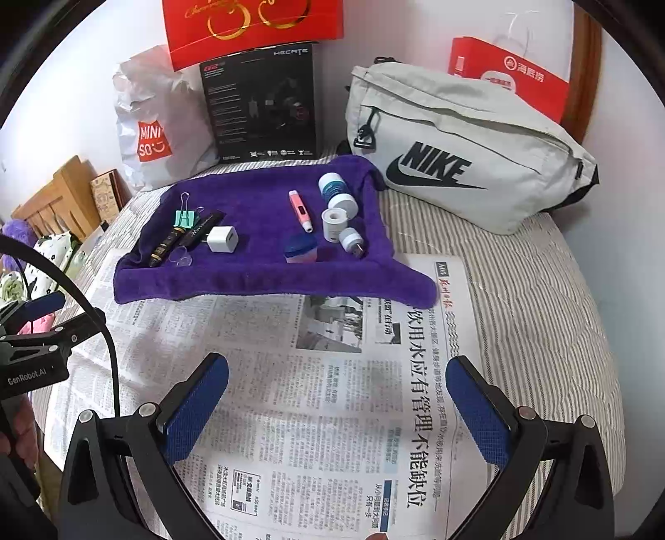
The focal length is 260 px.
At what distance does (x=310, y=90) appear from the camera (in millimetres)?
339

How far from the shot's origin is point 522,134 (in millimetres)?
222

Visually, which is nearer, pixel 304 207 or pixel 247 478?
pixel 247 478

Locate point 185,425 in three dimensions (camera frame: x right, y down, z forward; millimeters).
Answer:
(-51, 47, 64)

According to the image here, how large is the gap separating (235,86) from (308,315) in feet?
1.361

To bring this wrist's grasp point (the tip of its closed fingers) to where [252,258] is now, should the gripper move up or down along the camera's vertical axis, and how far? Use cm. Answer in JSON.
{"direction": "up", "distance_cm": 6.4}

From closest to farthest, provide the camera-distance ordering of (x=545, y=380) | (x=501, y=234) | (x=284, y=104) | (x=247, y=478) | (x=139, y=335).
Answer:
(x=247, y=478) < (x=545, y=380) < (x=139, y=335) < (x=501, y=234) < (x=284, y=104)

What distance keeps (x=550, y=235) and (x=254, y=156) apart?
22.87 inches

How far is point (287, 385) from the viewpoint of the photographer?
0.205 meters

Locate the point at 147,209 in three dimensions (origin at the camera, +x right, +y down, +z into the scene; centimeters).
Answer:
(-37.5, -14.5, 38.8)

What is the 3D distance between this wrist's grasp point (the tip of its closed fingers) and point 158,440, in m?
0.096

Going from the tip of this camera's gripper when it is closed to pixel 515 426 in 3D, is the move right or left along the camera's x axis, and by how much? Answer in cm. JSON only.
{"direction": "right", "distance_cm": 5.4}

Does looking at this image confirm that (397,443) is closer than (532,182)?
Yes

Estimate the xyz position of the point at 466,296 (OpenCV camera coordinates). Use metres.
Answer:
(0.137, 0.015, 0.249)

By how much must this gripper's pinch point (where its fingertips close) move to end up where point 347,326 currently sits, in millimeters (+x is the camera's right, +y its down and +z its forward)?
(8, 5, 113)

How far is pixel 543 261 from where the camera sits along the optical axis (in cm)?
29.5

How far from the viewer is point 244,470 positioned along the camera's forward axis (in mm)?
155

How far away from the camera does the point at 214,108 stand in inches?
14.08

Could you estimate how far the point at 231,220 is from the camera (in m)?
0.337

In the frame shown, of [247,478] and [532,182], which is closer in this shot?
[247,478]

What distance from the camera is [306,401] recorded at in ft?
0.641

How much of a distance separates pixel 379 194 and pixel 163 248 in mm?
331

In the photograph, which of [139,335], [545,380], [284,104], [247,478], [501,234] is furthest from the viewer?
[284,104]

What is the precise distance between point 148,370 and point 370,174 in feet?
1.228

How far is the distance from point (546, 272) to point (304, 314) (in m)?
0.342

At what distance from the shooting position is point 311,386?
0.205 m

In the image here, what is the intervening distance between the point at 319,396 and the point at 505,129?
37.5cm
